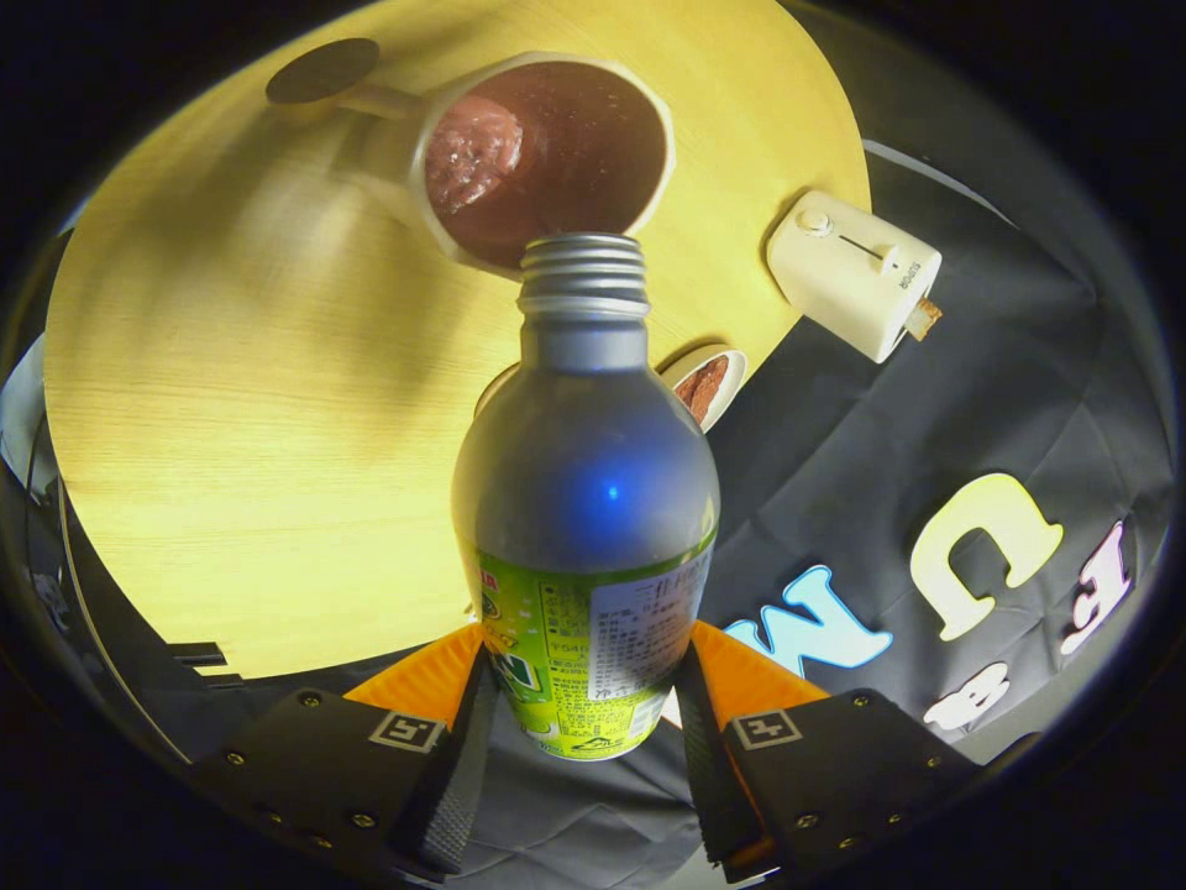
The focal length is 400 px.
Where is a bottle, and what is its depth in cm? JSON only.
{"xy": [584, 486], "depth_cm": 7.3}
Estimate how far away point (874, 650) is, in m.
0.572
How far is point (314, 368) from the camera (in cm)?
20.4
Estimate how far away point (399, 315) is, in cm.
21.7
